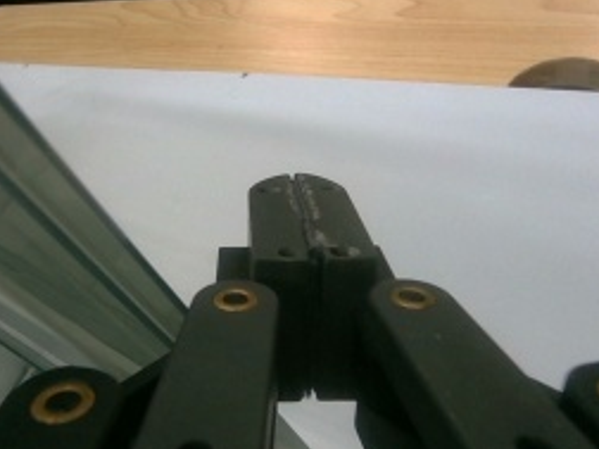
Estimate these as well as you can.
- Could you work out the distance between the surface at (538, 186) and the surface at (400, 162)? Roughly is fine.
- 5 centimetres
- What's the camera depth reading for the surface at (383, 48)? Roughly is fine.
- 30 centimetres
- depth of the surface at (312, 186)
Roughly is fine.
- 12 centimetres
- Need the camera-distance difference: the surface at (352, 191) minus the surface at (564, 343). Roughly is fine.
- 6 centimetres
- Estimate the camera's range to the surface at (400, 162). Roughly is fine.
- 22 centimetres
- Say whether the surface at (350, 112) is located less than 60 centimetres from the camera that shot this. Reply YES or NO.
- YES
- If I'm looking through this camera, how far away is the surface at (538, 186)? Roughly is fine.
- 20 centimetres
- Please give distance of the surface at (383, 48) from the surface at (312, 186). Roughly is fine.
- 20 centimetres
